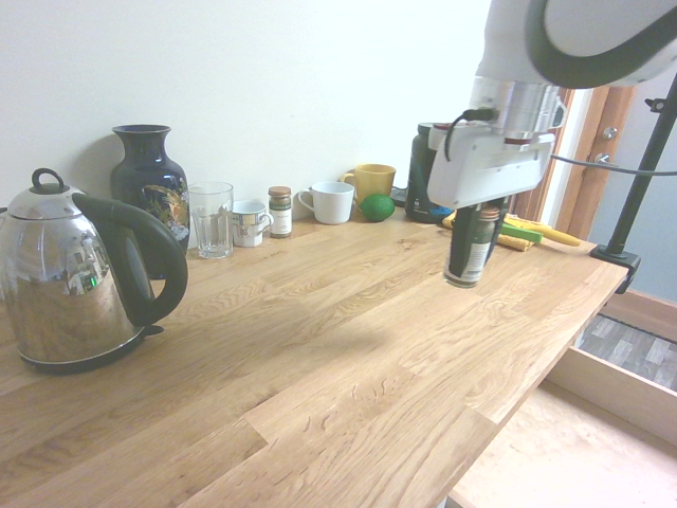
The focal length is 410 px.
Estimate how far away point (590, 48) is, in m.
0.287
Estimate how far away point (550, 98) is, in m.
0.415
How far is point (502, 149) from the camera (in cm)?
44.9
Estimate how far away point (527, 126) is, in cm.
42.0
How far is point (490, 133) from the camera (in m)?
0.417
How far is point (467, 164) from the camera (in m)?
0.410
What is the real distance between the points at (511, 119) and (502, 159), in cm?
5.1
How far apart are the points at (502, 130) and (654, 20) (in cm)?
17.3
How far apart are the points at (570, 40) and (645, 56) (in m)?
0.049
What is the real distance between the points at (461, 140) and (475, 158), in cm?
2.6
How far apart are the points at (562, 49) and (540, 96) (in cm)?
11.7
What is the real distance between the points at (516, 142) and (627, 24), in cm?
17.1
